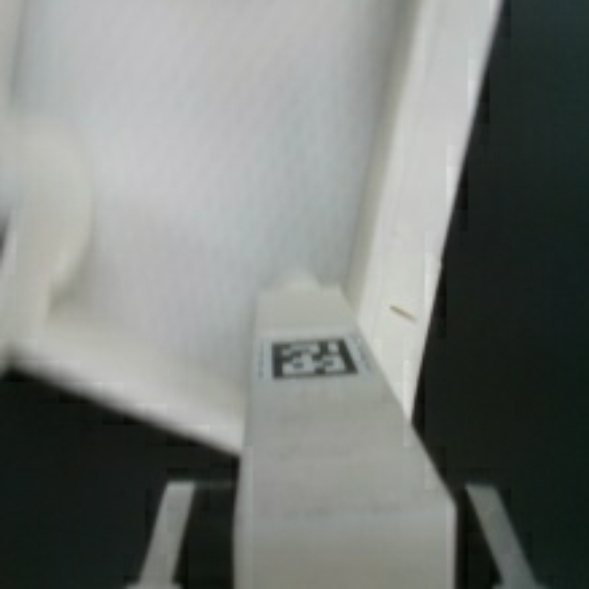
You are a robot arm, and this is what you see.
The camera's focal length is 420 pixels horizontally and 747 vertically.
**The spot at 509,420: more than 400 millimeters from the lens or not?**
no

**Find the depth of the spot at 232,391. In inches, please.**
approx. 7 inches

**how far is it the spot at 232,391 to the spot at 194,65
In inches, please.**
approx. 3 inches

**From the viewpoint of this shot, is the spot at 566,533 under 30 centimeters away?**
yes

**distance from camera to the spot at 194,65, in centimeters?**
approx. 17 centimeters

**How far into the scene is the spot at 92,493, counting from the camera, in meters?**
approx. 0.19 meters

